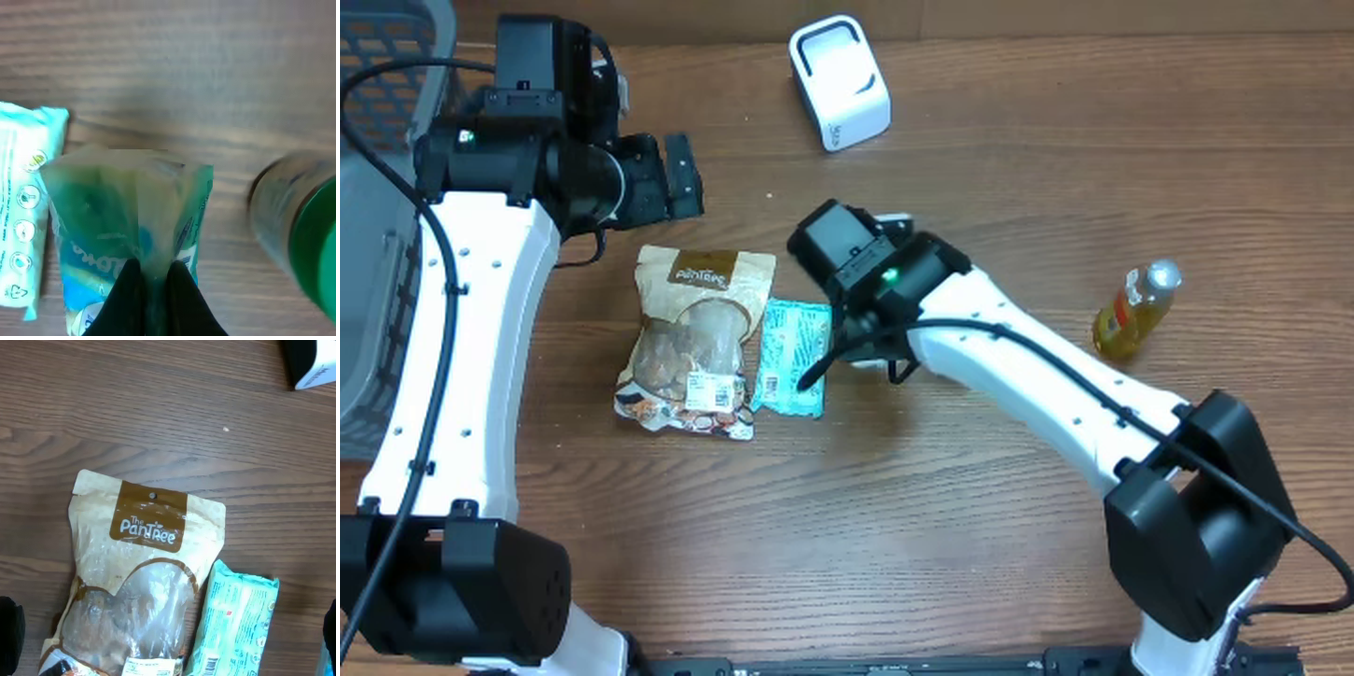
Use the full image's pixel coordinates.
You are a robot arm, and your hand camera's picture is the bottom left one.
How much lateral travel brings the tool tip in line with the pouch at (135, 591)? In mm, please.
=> left 26
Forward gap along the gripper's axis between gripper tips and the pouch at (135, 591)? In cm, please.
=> 14.7
